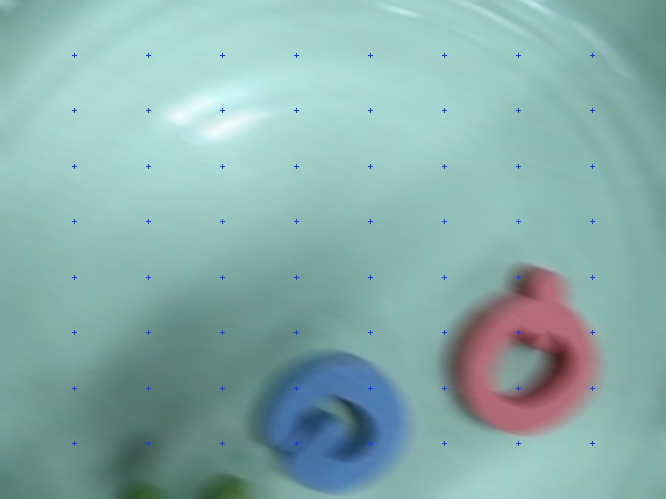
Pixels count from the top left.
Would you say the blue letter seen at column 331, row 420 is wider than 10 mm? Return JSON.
{"result": true}
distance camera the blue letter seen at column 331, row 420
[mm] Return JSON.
{"result_mm": 161}
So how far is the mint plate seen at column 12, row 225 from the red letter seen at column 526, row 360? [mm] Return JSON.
{"result_mm": 120}
